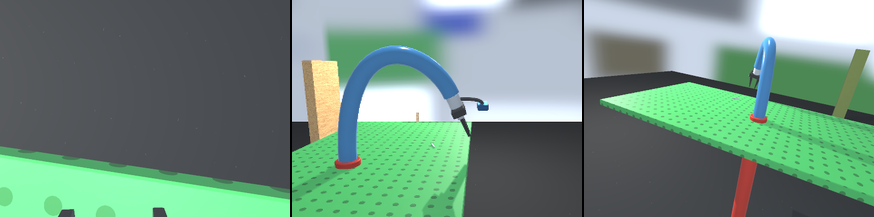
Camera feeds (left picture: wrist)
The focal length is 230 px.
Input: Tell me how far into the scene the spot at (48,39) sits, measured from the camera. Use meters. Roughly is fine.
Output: 1.08m
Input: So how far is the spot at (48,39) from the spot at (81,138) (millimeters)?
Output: 510mm
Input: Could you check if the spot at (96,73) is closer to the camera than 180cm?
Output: yep
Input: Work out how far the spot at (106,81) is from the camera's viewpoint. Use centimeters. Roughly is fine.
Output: 104cm
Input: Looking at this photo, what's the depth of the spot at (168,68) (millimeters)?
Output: 1008mm
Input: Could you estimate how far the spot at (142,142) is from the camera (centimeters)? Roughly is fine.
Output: 102cm
